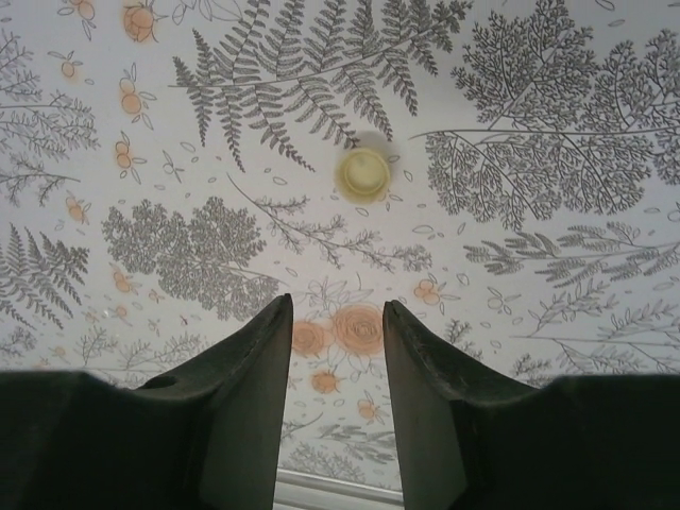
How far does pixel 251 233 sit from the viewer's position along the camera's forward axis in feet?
0.87

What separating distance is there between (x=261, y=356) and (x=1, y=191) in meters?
0.31

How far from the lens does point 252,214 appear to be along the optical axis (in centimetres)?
25.8

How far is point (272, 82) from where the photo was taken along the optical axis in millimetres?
223

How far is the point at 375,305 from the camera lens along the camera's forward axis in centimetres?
26.6

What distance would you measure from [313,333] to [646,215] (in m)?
0.20

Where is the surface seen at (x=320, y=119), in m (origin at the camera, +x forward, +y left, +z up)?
(0.226, 0.012, 0.072)

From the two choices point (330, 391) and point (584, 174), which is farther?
point (330, 391)

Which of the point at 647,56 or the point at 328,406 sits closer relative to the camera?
the point at 647,56

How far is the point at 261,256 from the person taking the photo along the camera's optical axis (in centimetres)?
26.9

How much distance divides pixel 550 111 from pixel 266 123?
0.15 metres

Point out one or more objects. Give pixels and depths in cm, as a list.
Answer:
- bare table (553, 320): 24.3 cm

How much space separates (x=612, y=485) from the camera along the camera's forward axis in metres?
0.03

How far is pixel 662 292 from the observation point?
0.22 meters

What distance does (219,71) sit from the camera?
22.7 cm

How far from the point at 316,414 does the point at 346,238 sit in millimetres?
149

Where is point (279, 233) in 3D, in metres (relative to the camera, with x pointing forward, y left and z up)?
(0.260, 0.039, 0.012)
